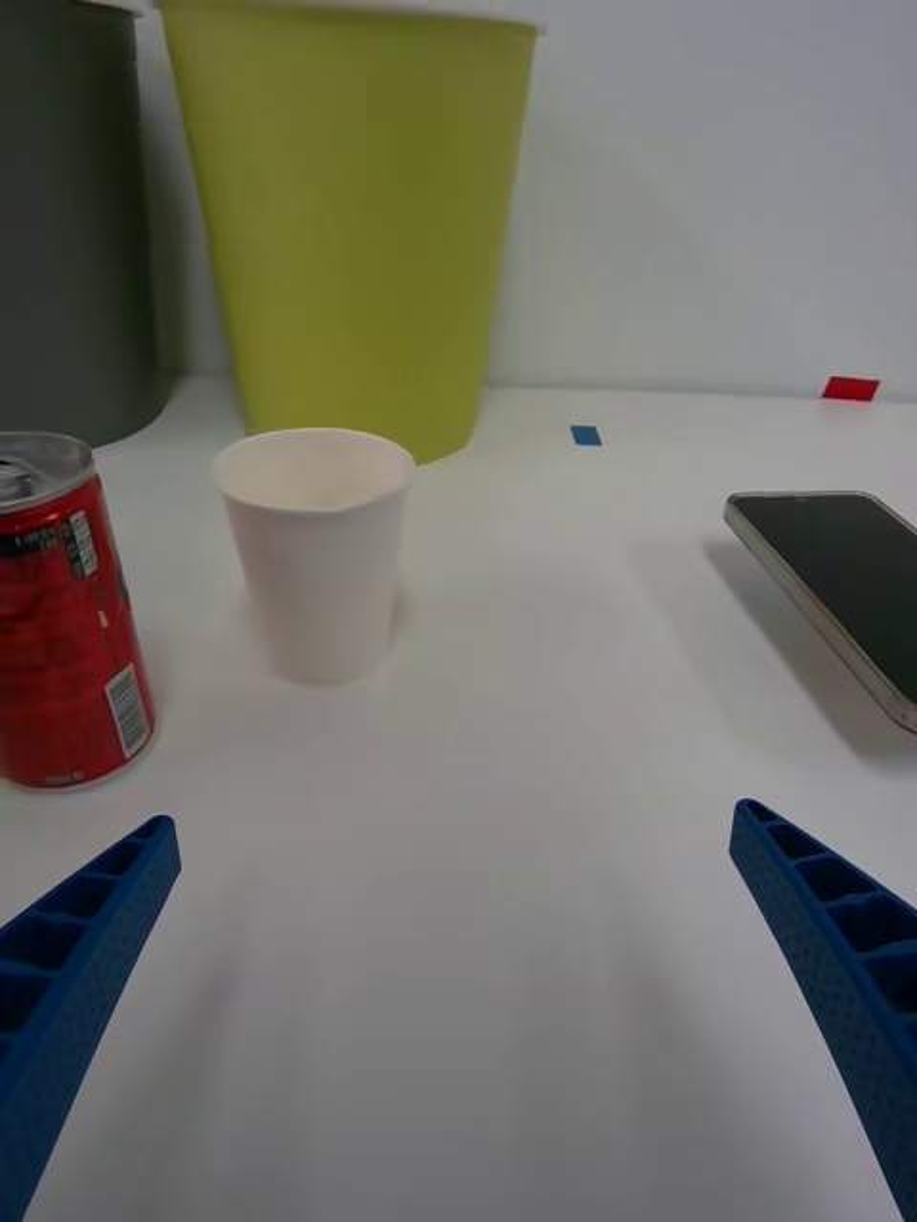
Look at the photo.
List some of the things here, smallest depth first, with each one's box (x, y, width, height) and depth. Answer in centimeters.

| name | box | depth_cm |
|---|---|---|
| red soda can | [0, 432, 155, 357] | 22.4 |
| white paper cup | [212, 428, 203, 256] | 24.1 |
| black smartphone | [724, 493, 193, 238] | 32.1 |
| yellow-green bin | [160, 0, 379, 462] | 36.2 |
| dark gray bin | [0, 0, 164, 445] | 43.7 |

